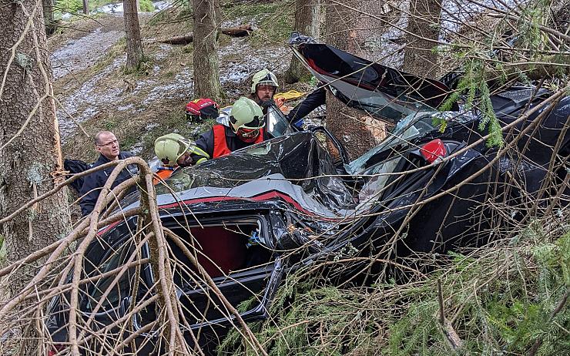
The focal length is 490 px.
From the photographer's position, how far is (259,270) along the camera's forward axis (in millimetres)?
3521

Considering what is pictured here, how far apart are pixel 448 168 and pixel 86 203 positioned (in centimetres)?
309

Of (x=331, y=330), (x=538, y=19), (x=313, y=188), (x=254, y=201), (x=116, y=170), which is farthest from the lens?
(x=313, y=188)

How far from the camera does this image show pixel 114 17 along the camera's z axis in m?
23.1

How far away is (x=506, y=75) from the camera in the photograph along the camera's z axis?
7.75 ft

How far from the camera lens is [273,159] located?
14.1 ft

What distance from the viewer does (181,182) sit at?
149 inches

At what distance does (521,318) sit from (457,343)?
0.99 feet

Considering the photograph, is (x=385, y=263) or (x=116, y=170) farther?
(x=385, y=263)

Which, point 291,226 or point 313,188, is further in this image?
point 313,188

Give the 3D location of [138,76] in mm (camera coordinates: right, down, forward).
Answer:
(-3821, -2638, 12758)

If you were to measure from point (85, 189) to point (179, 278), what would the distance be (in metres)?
1.63

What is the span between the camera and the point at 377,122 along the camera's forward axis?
585 centimetres

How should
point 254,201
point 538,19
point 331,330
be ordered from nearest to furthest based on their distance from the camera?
point 538,19 < point 331,330 < point 254,201

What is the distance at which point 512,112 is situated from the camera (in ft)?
12.2

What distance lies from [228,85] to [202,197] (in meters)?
7.69

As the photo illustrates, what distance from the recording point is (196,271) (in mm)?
3982

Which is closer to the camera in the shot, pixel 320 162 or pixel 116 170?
pixel 116 170

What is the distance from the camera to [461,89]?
2.35 metres

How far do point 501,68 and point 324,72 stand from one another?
6.81ft

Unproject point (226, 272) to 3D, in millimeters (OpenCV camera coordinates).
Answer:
(-482, 771, 4004)

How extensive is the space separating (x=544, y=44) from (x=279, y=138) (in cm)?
251

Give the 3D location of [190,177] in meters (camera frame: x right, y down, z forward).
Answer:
(-0.74, 0.00, 3.84)
